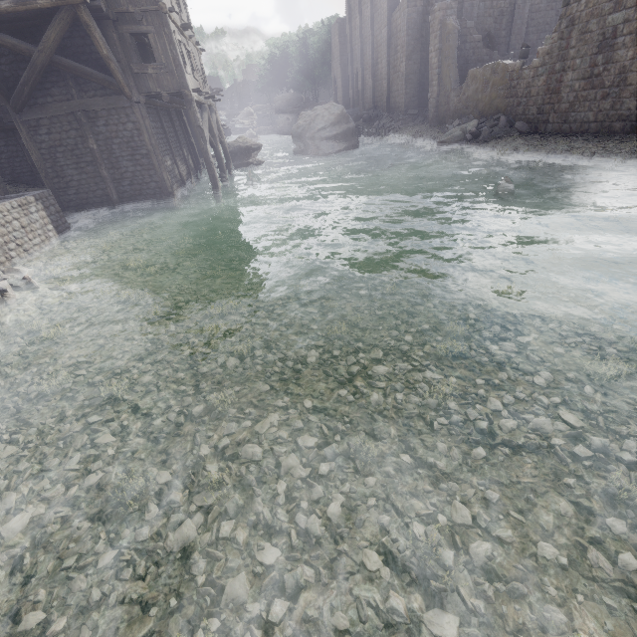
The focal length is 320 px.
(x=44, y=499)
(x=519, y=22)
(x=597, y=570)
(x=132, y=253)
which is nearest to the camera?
(x=597, y=570)

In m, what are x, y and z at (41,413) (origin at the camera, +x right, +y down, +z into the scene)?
(-4.11, 1.41, 4.73)

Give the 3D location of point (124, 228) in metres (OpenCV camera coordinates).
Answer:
(-7.83, -3.64, 12.88)

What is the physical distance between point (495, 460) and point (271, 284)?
5.90 meters

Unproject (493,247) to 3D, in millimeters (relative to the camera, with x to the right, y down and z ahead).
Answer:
(4649, -1894, 8477)

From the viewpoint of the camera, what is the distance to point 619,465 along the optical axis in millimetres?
3396

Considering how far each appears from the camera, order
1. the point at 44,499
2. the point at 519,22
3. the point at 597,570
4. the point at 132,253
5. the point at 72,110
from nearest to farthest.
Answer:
the point at 597,570 → the point at 44,499 → the point at 132,253 → the point at 72,110 → the point at 519,22

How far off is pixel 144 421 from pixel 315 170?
21106 millimetres

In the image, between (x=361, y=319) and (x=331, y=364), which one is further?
(x=361, y=319)

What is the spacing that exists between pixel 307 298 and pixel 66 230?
11.1m

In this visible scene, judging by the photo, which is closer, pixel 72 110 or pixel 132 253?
pixel 132 253

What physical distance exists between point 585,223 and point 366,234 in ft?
20.0

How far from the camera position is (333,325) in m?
6.09

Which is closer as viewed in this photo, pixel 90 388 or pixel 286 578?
pixel 286 578

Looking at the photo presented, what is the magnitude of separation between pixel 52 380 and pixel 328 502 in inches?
191

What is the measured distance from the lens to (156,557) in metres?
3.05

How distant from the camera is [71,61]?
40.8 ft

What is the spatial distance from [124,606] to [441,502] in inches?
120

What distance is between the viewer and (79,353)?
5.92m

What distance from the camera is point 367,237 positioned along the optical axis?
1017 centimetres

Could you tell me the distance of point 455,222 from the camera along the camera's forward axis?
10422 mm

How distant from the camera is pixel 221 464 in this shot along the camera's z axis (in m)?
3.84

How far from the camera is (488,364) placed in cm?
488
